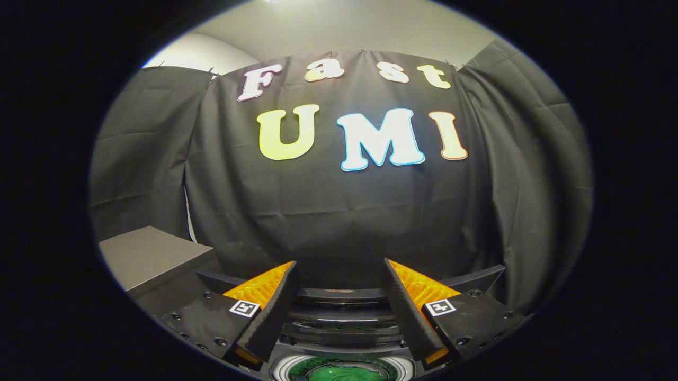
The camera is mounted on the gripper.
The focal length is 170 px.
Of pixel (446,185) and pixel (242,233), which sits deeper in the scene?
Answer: pixel (242,233)
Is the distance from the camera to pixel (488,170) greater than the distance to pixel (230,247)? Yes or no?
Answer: no
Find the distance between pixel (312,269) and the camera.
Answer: approximately 75.4 centimetres
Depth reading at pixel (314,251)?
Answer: approximately 74.4 centimetres
